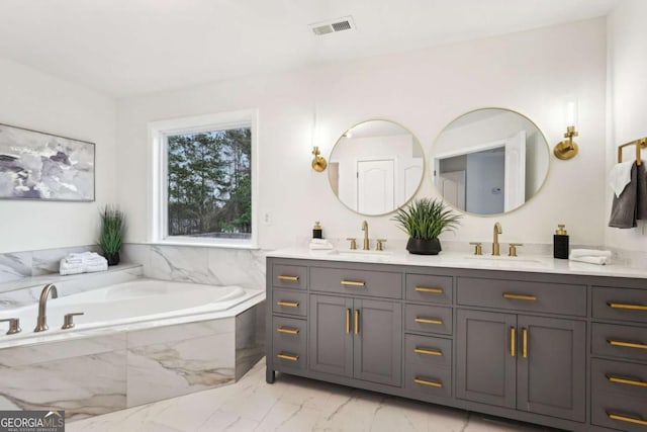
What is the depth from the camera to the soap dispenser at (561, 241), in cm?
202.7
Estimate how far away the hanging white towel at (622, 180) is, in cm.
175.2
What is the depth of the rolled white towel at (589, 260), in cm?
179.6
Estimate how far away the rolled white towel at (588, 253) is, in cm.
184.4
